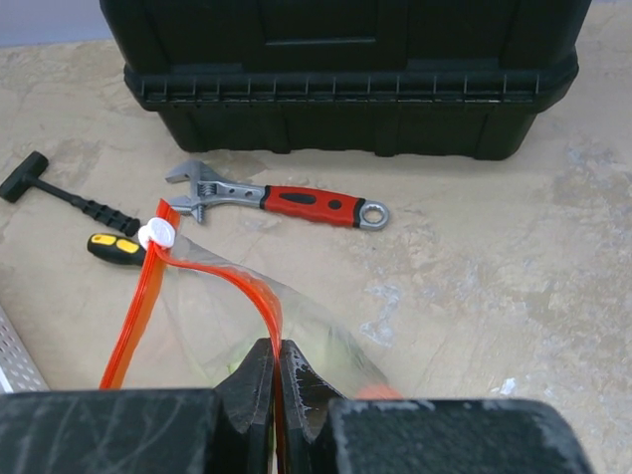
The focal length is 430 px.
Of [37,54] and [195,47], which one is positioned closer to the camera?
[195,47]

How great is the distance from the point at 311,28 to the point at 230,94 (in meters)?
0.10

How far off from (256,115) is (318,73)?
8.5cm

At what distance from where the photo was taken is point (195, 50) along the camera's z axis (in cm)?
38.9

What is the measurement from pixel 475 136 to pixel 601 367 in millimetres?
233

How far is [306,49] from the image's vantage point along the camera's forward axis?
1.225ft

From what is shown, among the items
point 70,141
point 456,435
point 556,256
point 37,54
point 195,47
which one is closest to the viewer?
point 456,435

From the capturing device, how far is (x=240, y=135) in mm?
489

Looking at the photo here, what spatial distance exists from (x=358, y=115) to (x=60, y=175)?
1.268 feet

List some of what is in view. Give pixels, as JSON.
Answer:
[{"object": "strip", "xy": [127, 327]}, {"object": "red-orange zipper", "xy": [257, 292]}, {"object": "white slider", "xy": [157, 234]}]

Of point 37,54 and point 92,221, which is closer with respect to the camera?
point 92,221

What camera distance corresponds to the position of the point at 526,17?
33.1 cm

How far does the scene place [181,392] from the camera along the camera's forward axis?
0.110 feet

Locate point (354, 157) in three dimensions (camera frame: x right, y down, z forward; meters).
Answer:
(0.043, -0.089, 0.496)

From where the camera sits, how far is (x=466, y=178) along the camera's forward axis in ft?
1.53

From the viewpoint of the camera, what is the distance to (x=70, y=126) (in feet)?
1.89

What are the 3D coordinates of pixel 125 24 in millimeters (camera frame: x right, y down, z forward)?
(-171, -191, 375)

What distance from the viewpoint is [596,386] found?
35.6 centimetres
